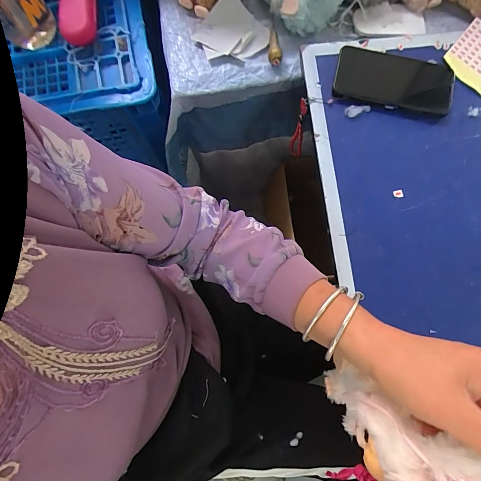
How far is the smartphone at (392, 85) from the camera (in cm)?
44.8
